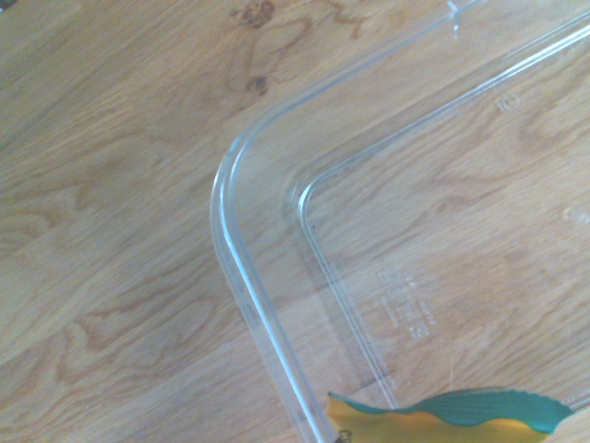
In this picture, how far from the camera is the point at (421, 181)?
Options: 59.6 cm | 27.4 cm | 12.6 cm | 5.8 cm
27.4 cm
please estimate depth for the point at (137, 389)
Options: 54.0 cm | 29.3 cm
29.3 cm
how far away is the point at (501, 40) from the camera in this shot
Options: 46.3 cm | 9.3 cm | 27.1 cm | 15.8 cm
27.1 cm
Depth to the point at (462, 76), please.
Options: 27.3 cm | 17.6 cm
27.3 cm
